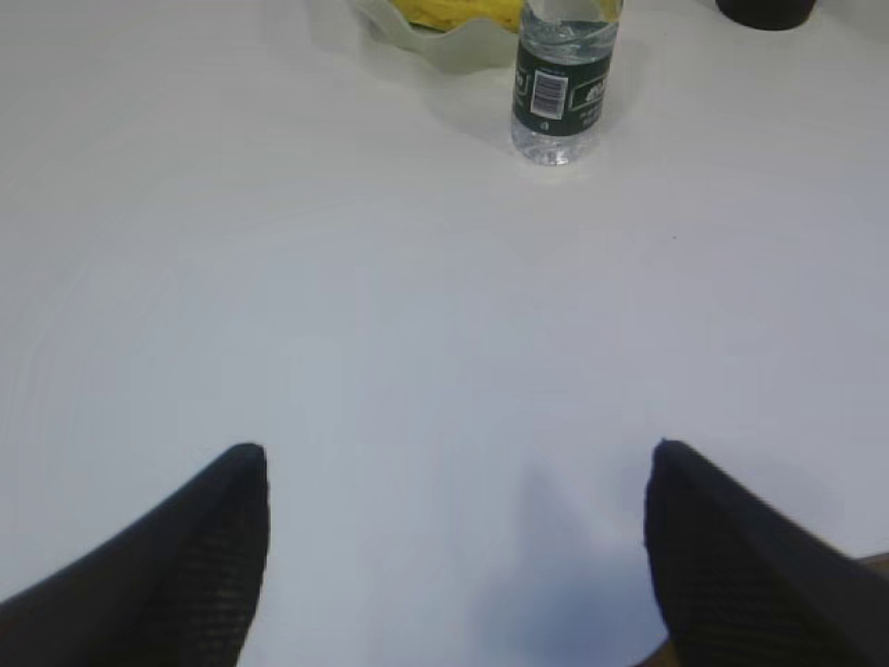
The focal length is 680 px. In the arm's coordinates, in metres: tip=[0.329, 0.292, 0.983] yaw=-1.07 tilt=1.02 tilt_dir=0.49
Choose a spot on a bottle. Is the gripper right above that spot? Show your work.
Bottle: pixel (563, 92)
Going straight down, the gripper lands: below the image
Gap right in the image ≈ 0.072 m
Gap up in the image ≈ 0.320 m
Image right, in the arm's axes = (cos(yaw), sin(yaw)) = (cos(-1.07), sin(-1.07)) = (0.480, -0.877)
Image up, in the arm's axes = (-sin(yaw), cos(yaw)) = (0.877, 0.480)
Move = gap right · image right + gap up · image up = 0.072 · (0.480, -0.877) + 0.320 · (0.877, 0.480) = (0.315, 0.090) m
New position = tip + move = (0.329, 0.292) + (0.315, 0.090) = (0.644, 0.382) m
Distance to move = √(0.315² + 0.090²) = 0.328 m
Lined up (within 0.02 m)? 0.328 ≥ 0.02, so no
